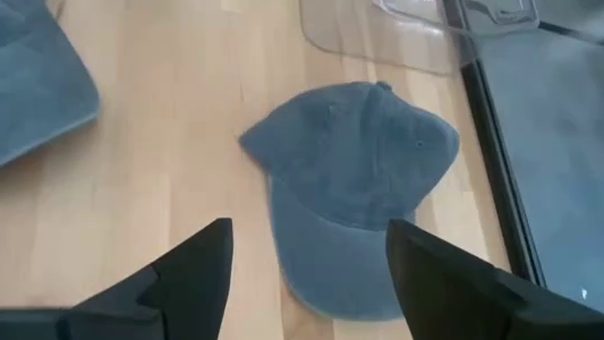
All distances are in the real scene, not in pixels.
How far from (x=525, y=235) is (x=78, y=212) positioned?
0.464 meters

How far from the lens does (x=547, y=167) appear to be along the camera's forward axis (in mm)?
2030

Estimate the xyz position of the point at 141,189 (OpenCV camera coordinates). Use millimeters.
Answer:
(-131, 16, 291)

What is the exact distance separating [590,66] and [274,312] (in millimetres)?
3088

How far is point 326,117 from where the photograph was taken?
330mm

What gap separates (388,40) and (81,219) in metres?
0.393

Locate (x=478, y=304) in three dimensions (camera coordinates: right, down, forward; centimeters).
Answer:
(3.1, 2.4, 6.7)

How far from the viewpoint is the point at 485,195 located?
0.456 metres

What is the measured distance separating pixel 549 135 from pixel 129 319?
8.241ft

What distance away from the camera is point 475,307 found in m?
0.068

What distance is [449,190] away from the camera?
0.434m

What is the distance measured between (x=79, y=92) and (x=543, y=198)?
217.9 cm

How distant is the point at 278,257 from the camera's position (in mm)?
320

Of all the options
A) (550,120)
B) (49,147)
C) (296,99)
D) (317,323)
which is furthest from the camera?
(550,120)

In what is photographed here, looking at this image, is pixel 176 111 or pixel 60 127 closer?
pixel 60 127

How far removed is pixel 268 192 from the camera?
1.106 ft

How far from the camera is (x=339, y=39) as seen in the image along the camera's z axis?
1.428 ft

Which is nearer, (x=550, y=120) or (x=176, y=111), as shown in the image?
(x=176, y=111)

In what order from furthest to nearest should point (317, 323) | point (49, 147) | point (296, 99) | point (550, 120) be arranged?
1. point (550, 120)
2. point (296, 99)
3. point (317, 323)
4. point (49, 147)

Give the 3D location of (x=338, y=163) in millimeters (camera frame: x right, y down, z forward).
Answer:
(30, -5, 313)

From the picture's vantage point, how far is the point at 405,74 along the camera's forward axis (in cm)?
46.7

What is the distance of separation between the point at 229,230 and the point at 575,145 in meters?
2.620
